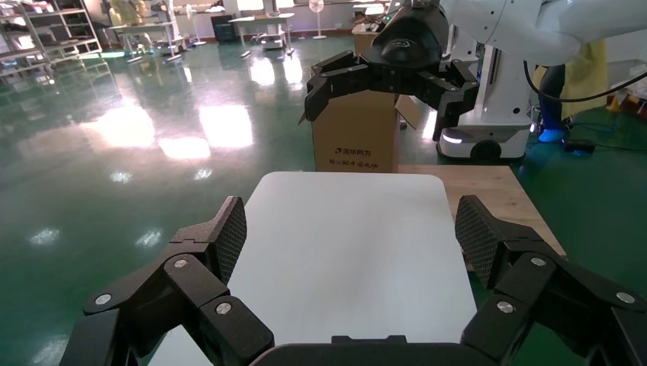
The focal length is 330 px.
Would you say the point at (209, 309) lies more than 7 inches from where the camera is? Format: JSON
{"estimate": false}
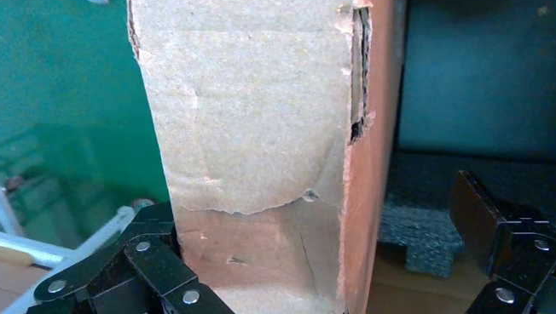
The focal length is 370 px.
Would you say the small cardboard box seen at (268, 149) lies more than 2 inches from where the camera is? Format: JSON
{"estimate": true}
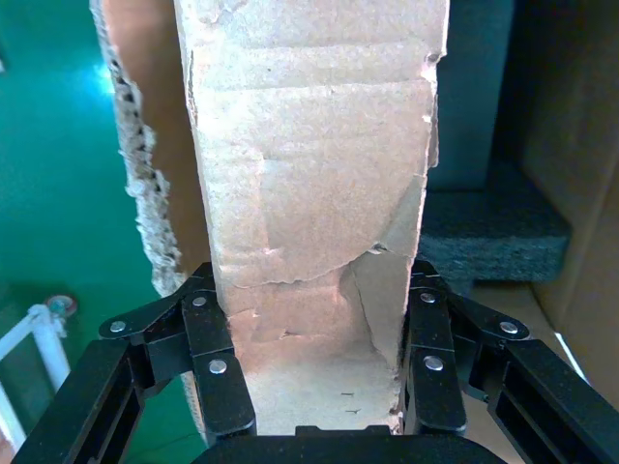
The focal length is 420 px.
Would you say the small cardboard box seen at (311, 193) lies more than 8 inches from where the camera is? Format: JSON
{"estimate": false}
